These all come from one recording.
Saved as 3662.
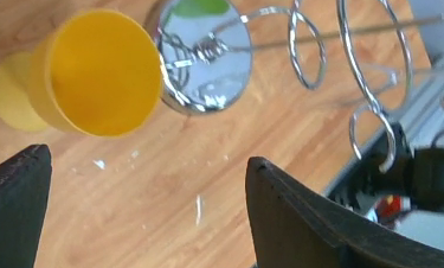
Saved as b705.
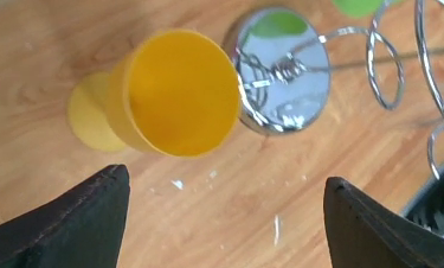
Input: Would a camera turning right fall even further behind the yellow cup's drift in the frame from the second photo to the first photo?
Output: Yes
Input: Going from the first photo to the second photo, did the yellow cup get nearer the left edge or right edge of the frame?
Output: Right edge
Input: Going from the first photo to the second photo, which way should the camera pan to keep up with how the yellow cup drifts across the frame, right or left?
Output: Right
